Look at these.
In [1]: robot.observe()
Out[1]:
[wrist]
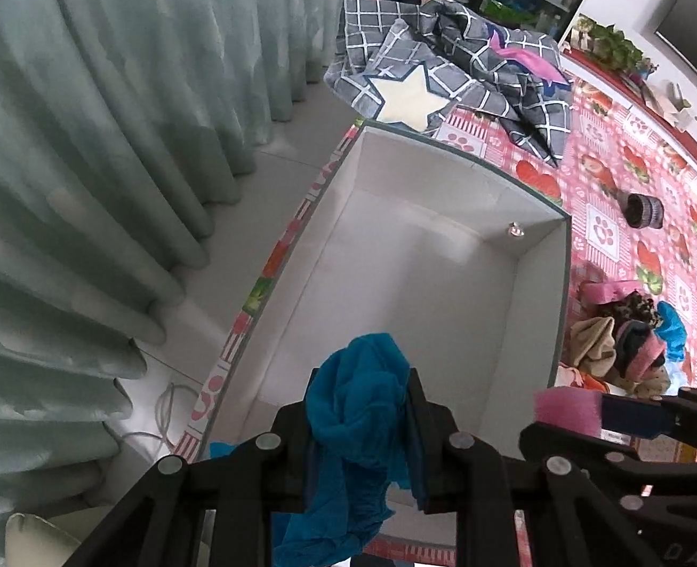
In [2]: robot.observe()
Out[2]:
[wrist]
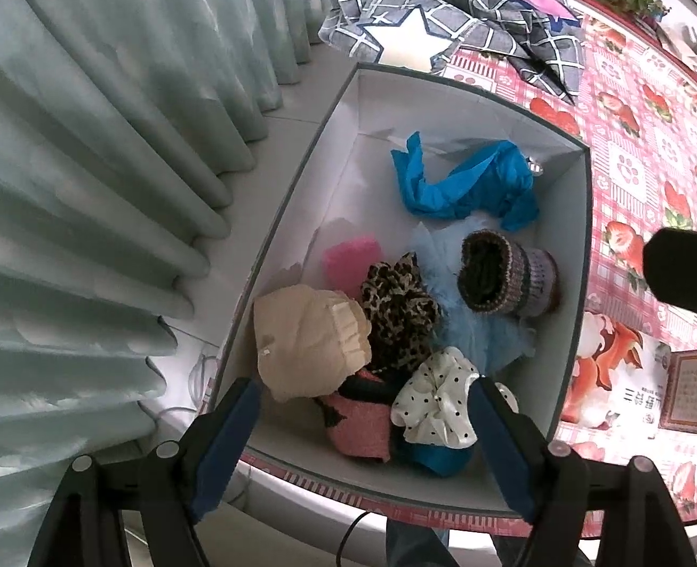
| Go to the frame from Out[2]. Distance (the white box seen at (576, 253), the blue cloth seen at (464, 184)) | 10.8 cm |
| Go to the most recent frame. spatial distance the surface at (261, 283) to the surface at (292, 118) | 96.1 cm |
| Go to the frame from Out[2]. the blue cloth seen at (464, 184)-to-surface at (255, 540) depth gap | 27.6 cm |
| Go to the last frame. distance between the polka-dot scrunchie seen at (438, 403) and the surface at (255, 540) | 65.3 cm |
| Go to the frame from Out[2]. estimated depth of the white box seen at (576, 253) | 19.0 cm |
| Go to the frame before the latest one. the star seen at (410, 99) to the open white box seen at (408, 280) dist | 24.2 cm |
